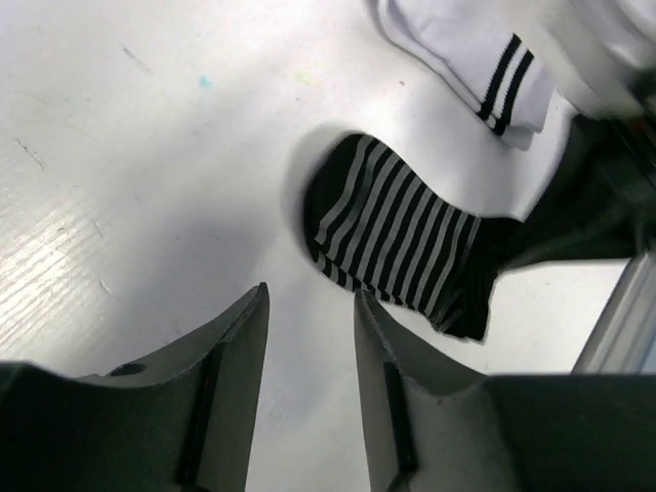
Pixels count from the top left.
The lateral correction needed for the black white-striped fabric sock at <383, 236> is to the right.
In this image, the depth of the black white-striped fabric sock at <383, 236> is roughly 25.2 cm.
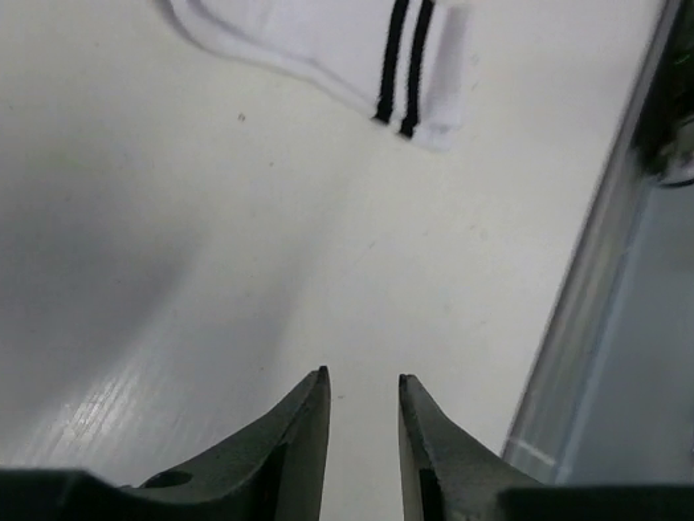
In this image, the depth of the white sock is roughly 26.7 cm.
